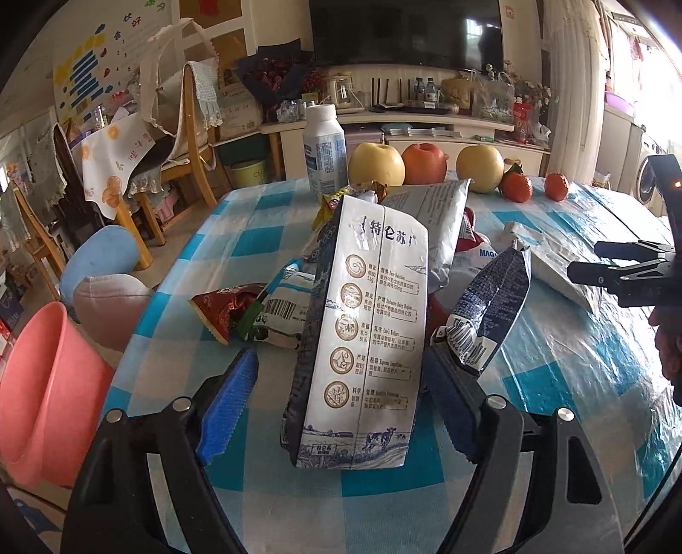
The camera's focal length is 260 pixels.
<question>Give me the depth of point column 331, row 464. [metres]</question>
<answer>0.085 m</answer>
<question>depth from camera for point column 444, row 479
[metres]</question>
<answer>0.104 m</answer>
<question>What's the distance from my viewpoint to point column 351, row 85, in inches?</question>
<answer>47.6 in</answer>
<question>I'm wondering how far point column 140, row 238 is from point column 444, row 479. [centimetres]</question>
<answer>146.6 cm</answer>
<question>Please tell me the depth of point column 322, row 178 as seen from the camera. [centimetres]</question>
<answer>32.7 cm</answer>
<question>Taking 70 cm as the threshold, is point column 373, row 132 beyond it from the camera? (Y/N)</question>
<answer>Y</answer>
